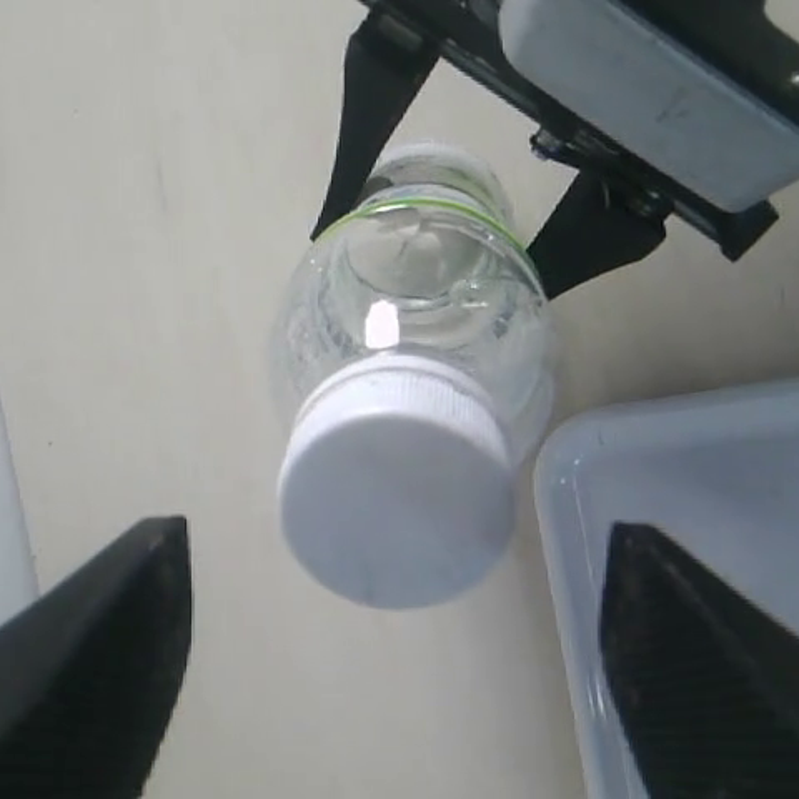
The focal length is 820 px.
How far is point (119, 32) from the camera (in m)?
0.426
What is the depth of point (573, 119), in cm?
22.0
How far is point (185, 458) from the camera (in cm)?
41.1
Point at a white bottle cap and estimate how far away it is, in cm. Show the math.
Pixel: (397, 470)
Endpoints: (389, 354), (402, 606)
Size in pixels = sqrt((402 - 389)**2 + (606 - 354)**2) = 252 px
Real size ~ 4.0 cm
Distance from the camera = focal length * real size / size in pixels = 820 * 4.0 / 252 = 13.0 cm
